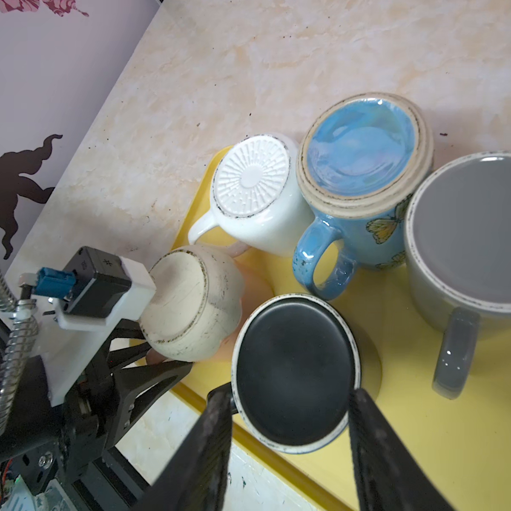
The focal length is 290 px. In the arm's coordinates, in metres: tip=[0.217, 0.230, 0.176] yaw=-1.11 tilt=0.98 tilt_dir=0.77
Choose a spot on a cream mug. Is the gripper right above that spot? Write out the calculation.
Cream mug: pixel (187, 305)
Spot straight below the gripper: (337, 398)
Offset right in the image ≈ -0.109 m
Offset up in the image ≈ 0.057 m
Image right, in the arm's axes = (cos(yaw), sin(yaw)) = (cos(-1.11), sin(-1.11)) = (0.445, -0.896)
Image up, in the arm's axes = (-sin(yaw), cos(yaw)) = (0.896, 0.445)
Move = offset right × image right + offset up × image up = -0.109 × (0.445, -0.896) + 0.057 × (0.896, 0.445) = (0.003, 0.123) m
Goal = tip + move = (0.217, 0.230) + (0.003, 0.123) = (0.220, 0.353) m
Length of the move = √(0.003² + 0.123²) = 0.123 m
Lined up (within 0.02 m)? 0.123 ≥ 0.02, so no
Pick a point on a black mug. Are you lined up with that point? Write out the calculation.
Black mug: pixel (296, 371)
Spot straight below the gripper: (337, 398)
Offset right in the image ≈ -0.023 m
Offset up in the image ≈ 0.012 m
Image right, in the arm's axes = (cos(yaw), sin(yaw)) = (cos(-1.11), sin(-1.11)) = (0.445, -0.896)
Image up, in the arm's axes = (-sin(yaw), cos(yaw)) = (0.896, 0.445)
Move = offset right × image right + offset up × image up = -0.023 × (0.445, -0.896) + 0.012 × (0.896, 0.445) = (0.001, 0.026) m
Goal = tip + move = (0.217, 0.230) + (0.001, 0.026) = (0.218, 0.256) m
Length of the move = √(0.001² + 0.026²) = 0.026 m
Lined up (within 0.02 m)? 0.026 ≥ 0.02, so no
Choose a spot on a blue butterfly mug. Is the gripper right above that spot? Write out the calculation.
Blue butterfly mug: pixel (360, 146)
Spot straight below the gripper: (337, 398)
Offset right in the image ≈ 0.032 m
Offset up in the image ≈ 0.129 m
Image right, in the arm's axes = (cos(yaw), sin(yaw)) = (cos(-1.11), sin(-1.11)) = (0.445, -0.896)
Image up, in the arm's axes = (-sin(yaw), cos(yaw)) = (0.896, 0.445)
Move = offset right × image right + offset up × image up = 0.032 × (0.445, -0.896) + 0.129 × (0.896, 0.445) = (0.130, 0.029) m
Goal = tip + move = (0.217, 0.230) + (0.130, 0.029) = (0.347, 0.259) m
Length of the move = √(0.130² + 0.029²) = 0.133 m
Lined up (within 0.02 m)? 0.133 ≥ 0.02, so no
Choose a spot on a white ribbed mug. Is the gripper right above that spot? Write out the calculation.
White ribbed mug: pixel (253, 190)
Spot straight below the gripper: (337, 398)
Offset right in the image ≈ -0.058 m
Offset up in the image ≈ 0.140 m
Image right, in the arm's axes = (cos(yaw), sin(yaw)) = (cos(-1.11), sin(-1.11)) = (0.445, -0.896)
Image up, in the arm's axes = (-sin(yaw), cos(yaw)) = (0.896, 0.445)
Move = offset right × image right + offset up × image up = -0.058 × (0.445, -0.896) + 0.140 × (0.896, 0.445) = (0.100, 0.114) m
Goal = tip + move = (0.217, 0.230) + (0.100, 0.114) = (0.317, 0.344) m
Length of the move = √(0.100² + 0.114²) = 0.152 m
Lined up (within 0.02 m)? 0.152 ≥ 0.02, so no
